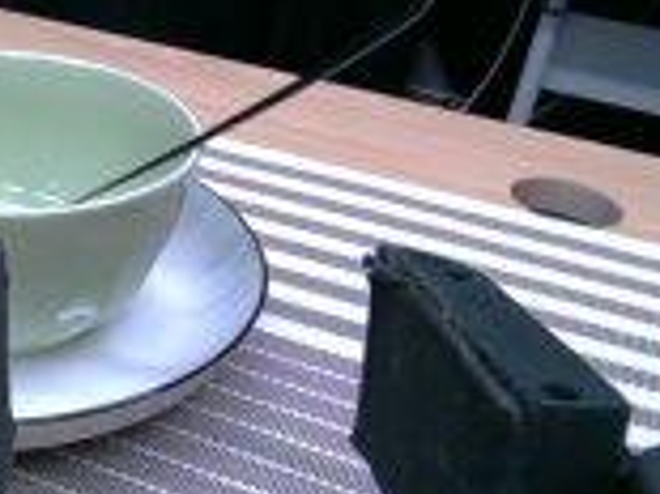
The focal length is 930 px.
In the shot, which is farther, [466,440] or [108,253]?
[108,253]

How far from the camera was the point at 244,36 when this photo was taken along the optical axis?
2090 millimetres

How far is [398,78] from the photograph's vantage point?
2.17 meters

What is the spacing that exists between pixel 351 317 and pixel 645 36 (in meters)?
1.62

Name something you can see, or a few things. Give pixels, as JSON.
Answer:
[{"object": "dark spoon", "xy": [257, 104]}]

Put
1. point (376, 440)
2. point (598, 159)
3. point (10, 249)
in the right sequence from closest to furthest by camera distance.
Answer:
1. point (376, 440)
2. point (10, 249)
3. point (598, 159)

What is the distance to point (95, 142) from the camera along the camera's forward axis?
1.035 feet

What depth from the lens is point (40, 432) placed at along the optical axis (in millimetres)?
222

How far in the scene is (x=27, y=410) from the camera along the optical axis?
25.1cm

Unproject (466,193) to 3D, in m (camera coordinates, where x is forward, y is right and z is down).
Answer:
(0.455, 0.059, -0.024)

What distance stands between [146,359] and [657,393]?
173 millimetres

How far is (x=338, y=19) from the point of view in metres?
2.15

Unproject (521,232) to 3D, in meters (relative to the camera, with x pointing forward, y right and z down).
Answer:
(0.428, 0.079, -0.006)

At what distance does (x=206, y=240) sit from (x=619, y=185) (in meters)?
0.25

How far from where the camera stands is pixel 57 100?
1.039ft

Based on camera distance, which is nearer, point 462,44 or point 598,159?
point 598,159

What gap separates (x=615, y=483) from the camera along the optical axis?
3.10 inches
